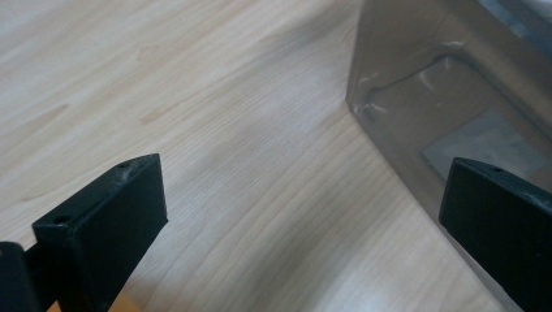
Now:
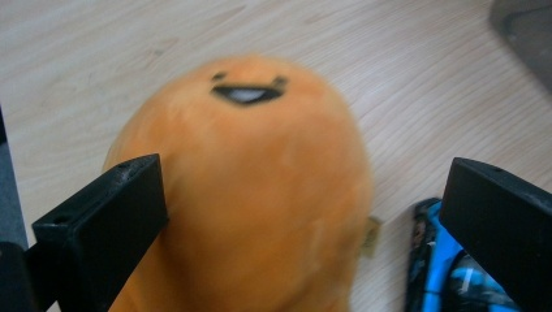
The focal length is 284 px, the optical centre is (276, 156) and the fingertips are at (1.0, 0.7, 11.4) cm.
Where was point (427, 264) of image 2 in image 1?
out of view
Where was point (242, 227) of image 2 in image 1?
out of view
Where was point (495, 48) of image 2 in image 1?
[357, 134]
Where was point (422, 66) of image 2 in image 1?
[279, 169]
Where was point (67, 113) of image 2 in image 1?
out of view
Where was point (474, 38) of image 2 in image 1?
[334, 124]
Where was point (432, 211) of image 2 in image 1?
out of view
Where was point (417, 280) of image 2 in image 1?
out of view
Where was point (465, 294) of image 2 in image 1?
out of view
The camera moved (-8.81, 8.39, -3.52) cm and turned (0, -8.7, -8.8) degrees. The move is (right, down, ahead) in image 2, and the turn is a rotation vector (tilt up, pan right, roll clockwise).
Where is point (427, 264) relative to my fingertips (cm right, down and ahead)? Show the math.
In image 1: out of view, so can't triangulate
Estimated depth ≈ 14.8 cm
Right of the camera = (x - centre x) · depth / focal length = (427 - 276) · 14.8 / 284 = 7.9 cm
Down from the camera = (y - centre y) · depth / focal length = (264 - 156) · 14.8 / 284 = 5.6 cm
Offset = (right, down, depth) - fingertips = (7.9, 5.6, 14.8) - (1.0, 0.7, 11.4) = (6.9, 4.9, 3.4) cm
Would the fingertips close on that exact spot? no
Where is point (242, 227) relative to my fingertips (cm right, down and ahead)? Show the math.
In image 1: out of view, so can't triangulate
Estimated depth ≈ 11.1 cm
Right of the camera = (x - centre x) · depth / focal length = (242 - 276) · 11.1 / 284 = -1.3 cm
Down from the camera = (y - centre y) · depth / focal length = (227 - 156) · 11.1 / 284 = 2.8 cm
Offset = (right, down, depth) - fingertips = (-1.3, 2.8, 11.1) - (1.0, 0.7, 11.4) = (-2.3, 2.1, -0.3) cm
Would the fingertips close on that exact spot? no
